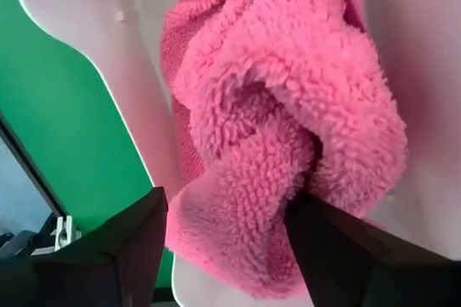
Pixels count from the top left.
> What's the lateral misalignment of the pink fleecy towel at pixel (280,128) relative to the jaws? [centimetres] Reply in plain English.
1.5cm right to line up with the pink fleecy towel at pixel (280,128).
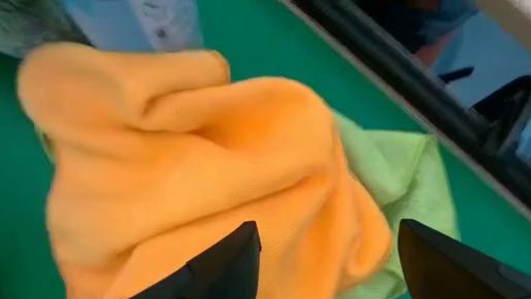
> What's the lateral misalignment of the orange towel at pixel (195,163) relative to the jaws? [centimetres] Reply in plain English.
6.5cm left to line up with the orange towel at pixel (195,163).
